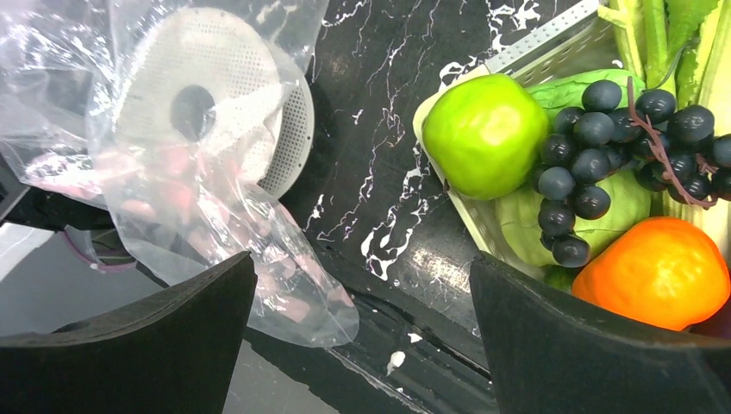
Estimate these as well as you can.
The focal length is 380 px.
Width-wise, the food at [485, 122] comes in at 72 mm.
Between the tray at [570, 47] and the food at [485, 122], the more distant from the lens is the tray.
